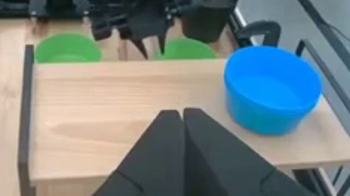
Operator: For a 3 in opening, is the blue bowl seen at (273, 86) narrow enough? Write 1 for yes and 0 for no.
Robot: 0
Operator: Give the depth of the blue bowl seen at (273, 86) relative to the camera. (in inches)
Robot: Approximately 24.7 in.
